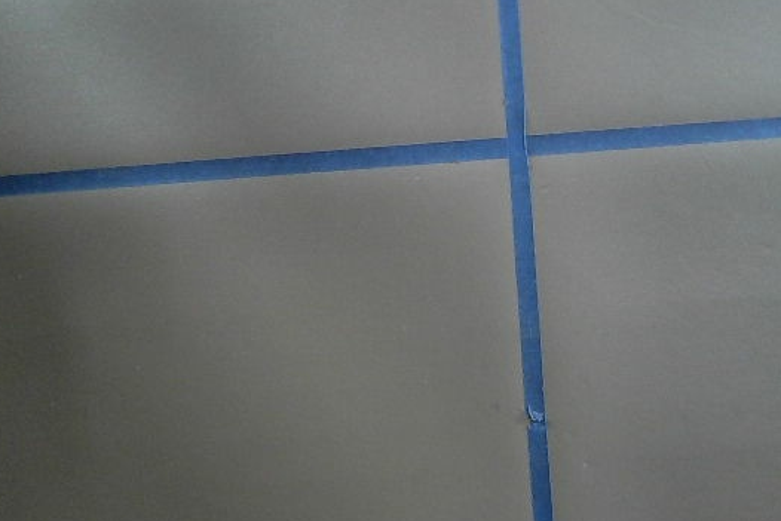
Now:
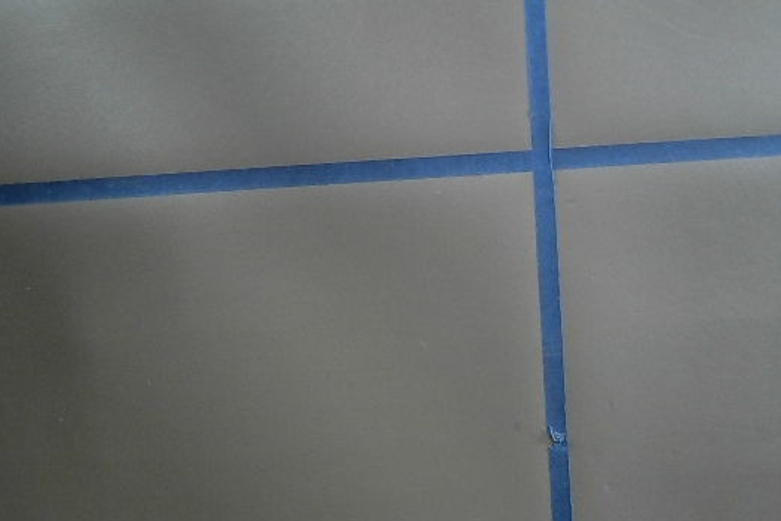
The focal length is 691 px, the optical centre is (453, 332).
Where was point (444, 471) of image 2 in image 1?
[426, 451]
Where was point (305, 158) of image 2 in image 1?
[287, 147]
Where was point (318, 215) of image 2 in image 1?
[301, 203]
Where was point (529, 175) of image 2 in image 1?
[504, 162]
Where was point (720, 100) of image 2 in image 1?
[689, 87]
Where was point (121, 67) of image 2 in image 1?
[109, 62]
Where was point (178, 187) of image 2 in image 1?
[165, 177]
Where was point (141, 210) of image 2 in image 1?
[129, 199]
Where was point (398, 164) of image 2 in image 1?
[378, 152]
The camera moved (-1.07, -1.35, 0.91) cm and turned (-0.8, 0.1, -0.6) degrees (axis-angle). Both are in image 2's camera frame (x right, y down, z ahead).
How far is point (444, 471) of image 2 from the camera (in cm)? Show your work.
Match in image 1: (426, 451)
Lens distortion: small
Corrected for the turn = (426, 451) rotated by (0.8, -0.1, 0.6) degrees = (424, 441)
Disparity in y = 441 - 471 = -30 px
Pixels from centre = 441 - 332 = 109 px
Depth = (focal length · move down - pixels from centre · move ahead) / disparity = (691 · (-1.35) - 109 · 0.91) / (-30) = (-932.85 - 99.19) / (-30) = -1032.04 / (-30) = 34.4 cm
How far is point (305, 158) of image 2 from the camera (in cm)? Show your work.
Match in image 1: (287, 147)
Lens distortion: small
Corrected for the turn = (287, 147) rotated by (0.8, -0.1, 0.6) degrees = (287, 135)
Disparity in y = 135 - 158 = -23 px
Pixels from centre = 135 - 332 = -197 px
Depth = (focal length · move down - pixels from centre · move ahead) / disparity = (691 · (-1.35) - (-197) · 0.91) / (-23) = (-932.85 - (-179.27)) / (-23) = -753.58 / (-23) = 32.8 cm
